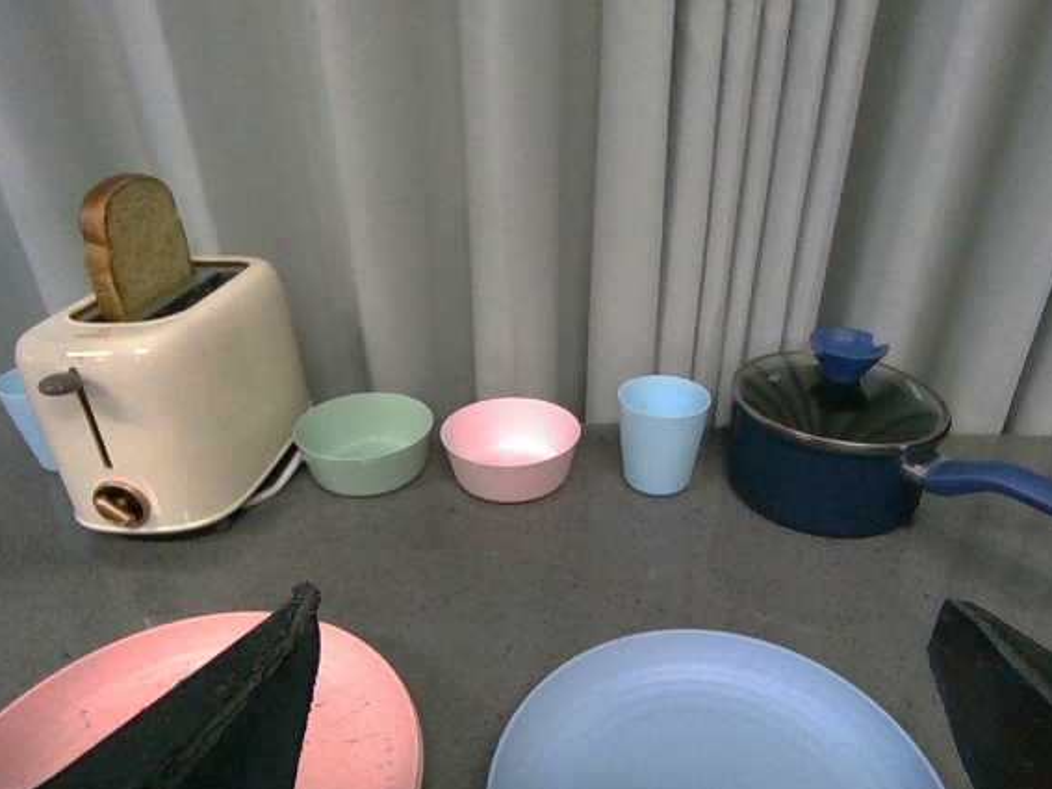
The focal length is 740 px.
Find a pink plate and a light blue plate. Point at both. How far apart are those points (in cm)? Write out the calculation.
Pink plate: pixel (359, 784), depth: about 37.4 cm
Light blue plate: pixel (679, 760), depth: about 39.5 cm
Difference across the image: about 16.7 cm
Depth difference = 39.5 - 37.4 = 2.1 cm
Straight-line distance = sqrt(difference across the image^2 + depth difference^2) = sqrt(16.7^2 + 2.1^2) = 16.8 cm
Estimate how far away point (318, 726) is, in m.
0.40
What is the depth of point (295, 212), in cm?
67.0
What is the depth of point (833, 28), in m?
0.55
